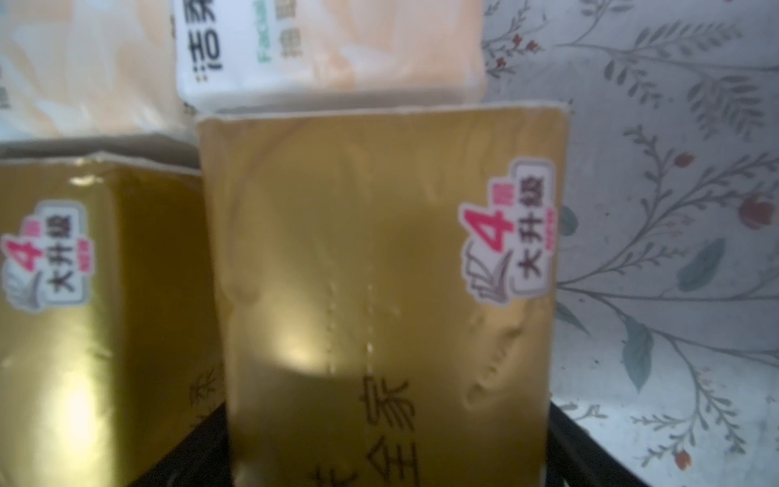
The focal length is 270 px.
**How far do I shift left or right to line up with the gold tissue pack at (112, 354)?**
About 0.074 m left.

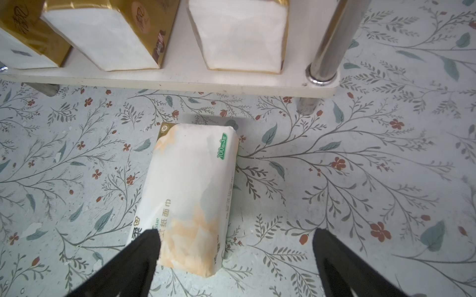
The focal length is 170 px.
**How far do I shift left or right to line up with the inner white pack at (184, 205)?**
About 0.050 m left.

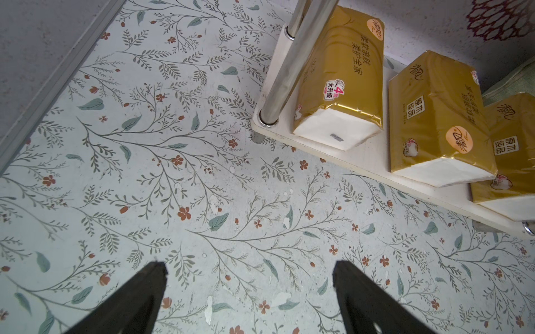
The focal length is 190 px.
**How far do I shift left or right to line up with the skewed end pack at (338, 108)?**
About 0.089 m right.

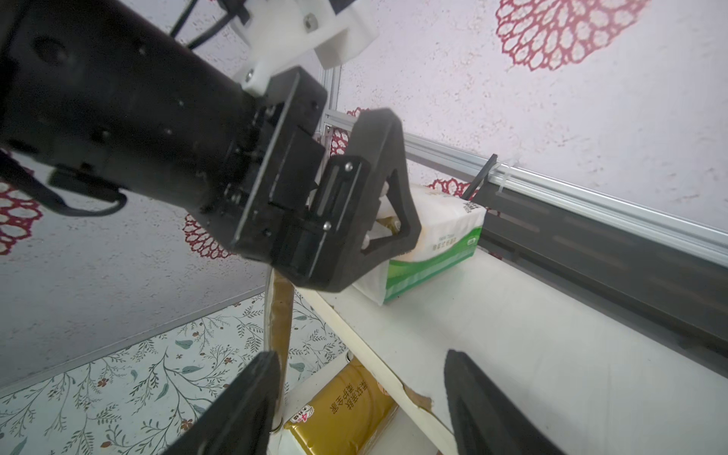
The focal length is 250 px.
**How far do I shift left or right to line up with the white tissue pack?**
About 0.071 m right.

